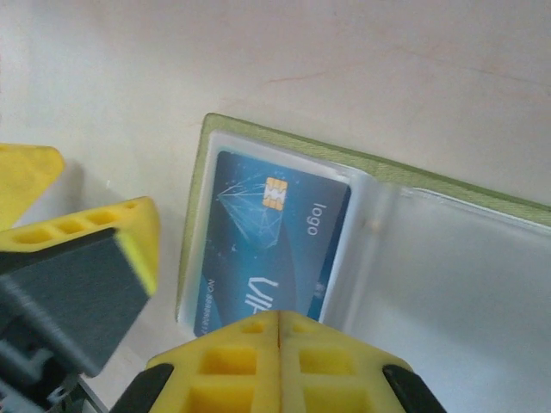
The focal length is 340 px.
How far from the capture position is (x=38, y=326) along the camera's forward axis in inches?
4.08

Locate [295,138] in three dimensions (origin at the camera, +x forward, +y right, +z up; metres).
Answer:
(0.131, 0.008, 0.026)

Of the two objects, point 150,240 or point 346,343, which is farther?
point 150,240

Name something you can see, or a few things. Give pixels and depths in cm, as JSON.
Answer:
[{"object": "card holder", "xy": [284, 141], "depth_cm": 13.4}, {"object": "blue credit card", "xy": [271, 236], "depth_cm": 12.6}]

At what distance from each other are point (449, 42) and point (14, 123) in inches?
12.10

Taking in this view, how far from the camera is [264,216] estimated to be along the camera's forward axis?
125mm

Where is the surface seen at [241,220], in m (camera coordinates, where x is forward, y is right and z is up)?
(0.136, -0.013, -0.006)

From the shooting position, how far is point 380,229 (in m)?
0.111

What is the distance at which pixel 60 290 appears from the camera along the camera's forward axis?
0.344 feet

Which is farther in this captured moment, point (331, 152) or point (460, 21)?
point (331, 152)

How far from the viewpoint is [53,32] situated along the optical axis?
21.7cm

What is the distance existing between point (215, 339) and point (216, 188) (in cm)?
7.9

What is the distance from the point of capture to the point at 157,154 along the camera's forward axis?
0.584ft

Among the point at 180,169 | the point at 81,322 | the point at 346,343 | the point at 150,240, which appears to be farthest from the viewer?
the point at 180,169

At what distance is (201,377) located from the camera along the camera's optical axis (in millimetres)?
60

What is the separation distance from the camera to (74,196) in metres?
0.230

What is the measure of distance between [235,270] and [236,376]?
78 millimetres

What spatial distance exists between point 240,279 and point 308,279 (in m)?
0.029
